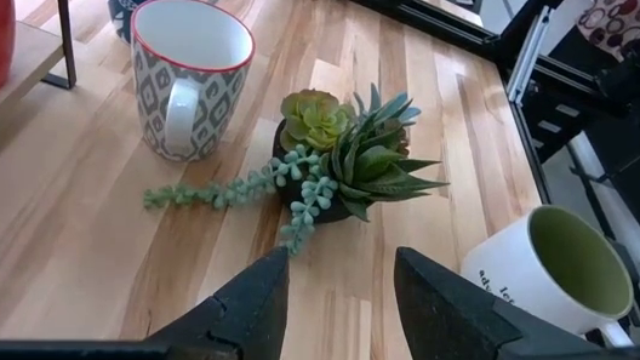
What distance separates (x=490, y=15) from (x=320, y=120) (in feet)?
12.05

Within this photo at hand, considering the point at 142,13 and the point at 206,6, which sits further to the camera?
the point at 206,6

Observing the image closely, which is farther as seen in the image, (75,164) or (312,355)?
(75,164)

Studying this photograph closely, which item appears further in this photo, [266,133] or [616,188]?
[616,188]

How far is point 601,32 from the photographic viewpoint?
240.3cm

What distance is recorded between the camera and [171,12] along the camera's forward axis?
0.29 metres

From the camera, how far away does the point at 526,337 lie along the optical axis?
0.06 metres

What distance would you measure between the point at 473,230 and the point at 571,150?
2.56m

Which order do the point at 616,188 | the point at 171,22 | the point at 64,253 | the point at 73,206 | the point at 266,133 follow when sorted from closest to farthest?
1. the point at 64,253
2. the point at 73,206
3. the point at 171,22
4. the point at 266,133
5. the point at 616,188

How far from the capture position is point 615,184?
2357mm

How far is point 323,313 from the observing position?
0.956ft

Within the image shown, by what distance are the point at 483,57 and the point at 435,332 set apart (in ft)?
2.35

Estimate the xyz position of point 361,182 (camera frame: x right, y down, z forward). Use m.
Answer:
(0.029, 0.002, 0.277)

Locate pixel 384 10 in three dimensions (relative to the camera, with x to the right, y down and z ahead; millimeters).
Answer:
(107, -280, 662)

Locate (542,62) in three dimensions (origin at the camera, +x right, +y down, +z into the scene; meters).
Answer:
(0.404, -0.213, 0.727)

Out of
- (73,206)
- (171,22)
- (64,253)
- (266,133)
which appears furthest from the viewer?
(266,133)

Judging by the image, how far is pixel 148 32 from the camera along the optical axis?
28.0 cm

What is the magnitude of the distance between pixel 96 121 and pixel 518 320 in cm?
35.0

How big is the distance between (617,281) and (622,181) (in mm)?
2535

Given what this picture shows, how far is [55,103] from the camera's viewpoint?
0.32 meters

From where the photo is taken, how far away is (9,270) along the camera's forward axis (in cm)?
23.4

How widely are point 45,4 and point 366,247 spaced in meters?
0.40

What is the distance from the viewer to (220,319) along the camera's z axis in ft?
0.21
